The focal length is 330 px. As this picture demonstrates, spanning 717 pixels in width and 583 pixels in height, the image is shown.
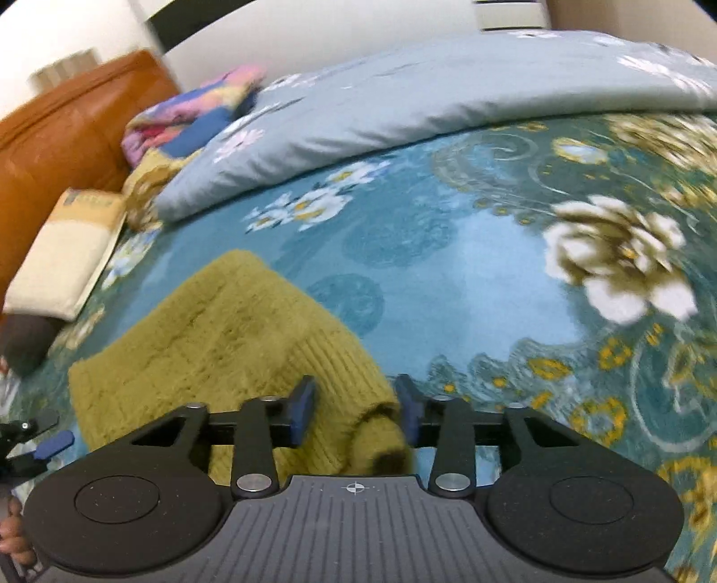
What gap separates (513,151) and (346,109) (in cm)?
33.9

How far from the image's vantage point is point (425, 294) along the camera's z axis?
27.0cm

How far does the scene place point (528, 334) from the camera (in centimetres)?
21.1

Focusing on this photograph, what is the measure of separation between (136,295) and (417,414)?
556 mm

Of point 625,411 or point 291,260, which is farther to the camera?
point 291,260

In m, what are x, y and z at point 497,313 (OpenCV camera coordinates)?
(0.105, 0.005, 0.233)

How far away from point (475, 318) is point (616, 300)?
115mm

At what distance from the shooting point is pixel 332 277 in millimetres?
327

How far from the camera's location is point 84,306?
57.5cm

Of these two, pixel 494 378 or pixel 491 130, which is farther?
pixel 491 130

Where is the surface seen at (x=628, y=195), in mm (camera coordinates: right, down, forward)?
(291, -119, 252)

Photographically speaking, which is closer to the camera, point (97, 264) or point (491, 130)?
point (491, 130)

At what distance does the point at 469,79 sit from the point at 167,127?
3.365 ft

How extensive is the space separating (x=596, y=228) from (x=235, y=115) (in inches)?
46.39

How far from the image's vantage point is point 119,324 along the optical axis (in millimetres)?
446

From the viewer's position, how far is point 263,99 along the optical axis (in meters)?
1.115

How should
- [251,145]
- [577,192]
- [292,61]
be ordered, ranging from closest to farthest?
[577,192], [251,145], [292,61]

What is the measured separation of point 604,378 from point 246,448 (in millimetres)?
209

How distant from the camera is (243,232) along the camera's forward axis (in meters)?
0.480

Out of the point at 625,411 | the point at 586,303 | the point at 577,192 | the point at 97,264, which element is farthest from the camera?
the point at 97,264

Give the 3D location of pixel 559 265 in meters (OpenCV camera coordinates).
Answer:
(0.166, -0.034, 0.236)

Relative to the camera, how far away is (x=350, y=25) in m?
1.289

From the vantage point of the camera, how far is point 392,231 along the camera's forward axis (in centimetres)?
34.3
